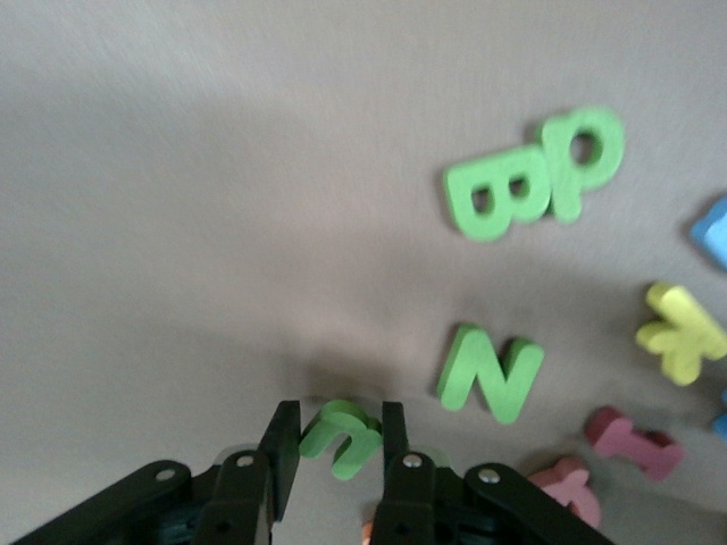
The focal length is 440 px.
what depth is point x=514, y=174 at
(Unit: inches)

5.4

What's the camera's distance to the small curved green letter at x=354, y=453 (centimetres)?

15.5

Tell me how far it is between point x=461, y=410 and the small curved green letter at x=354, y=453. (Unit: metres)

0.043

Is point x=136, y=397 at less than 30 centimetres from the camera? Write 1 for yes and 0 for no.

1

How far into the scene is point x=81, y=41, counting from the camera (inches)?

5.3

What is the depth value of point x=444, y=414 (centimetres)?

16.7

